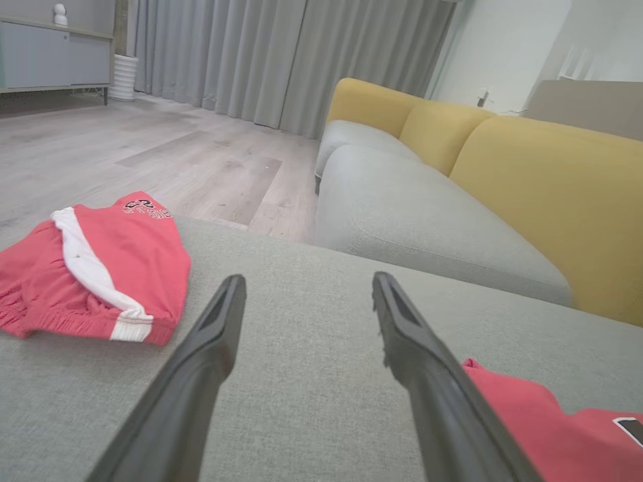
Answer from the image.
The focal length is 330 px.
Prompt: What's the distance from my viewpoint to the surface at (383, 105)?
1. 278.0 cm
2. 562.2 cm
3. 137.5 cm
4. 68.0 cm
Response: 1.

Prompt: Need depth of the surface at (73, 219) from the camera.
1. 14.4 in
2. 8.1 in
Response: 1.

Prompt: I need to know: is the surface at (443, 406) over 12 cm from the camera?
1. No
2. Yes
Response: 1.

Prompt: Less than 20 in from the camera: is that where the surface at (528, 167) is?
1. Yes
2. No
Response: 2.

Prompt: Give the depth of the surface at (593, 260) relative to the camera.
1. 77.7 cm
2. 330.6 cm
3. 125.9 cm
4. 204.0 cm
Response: 1.

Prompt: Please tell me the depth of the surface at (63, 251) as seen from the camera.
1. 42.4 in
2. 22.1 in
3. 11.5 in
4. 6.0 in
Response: 3.

